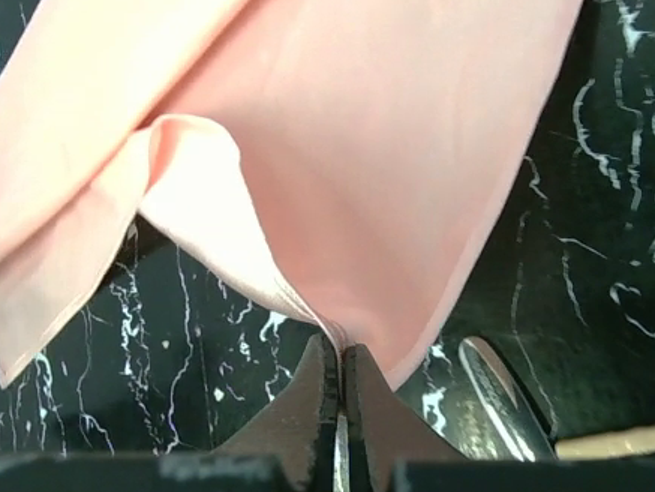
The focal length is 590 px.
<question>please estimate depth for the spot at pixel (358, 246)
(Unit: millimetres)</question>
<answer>Its depth is about 218mm.</answer>
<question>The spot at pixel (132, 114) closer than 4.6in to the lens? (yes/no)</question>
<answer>no</answer>
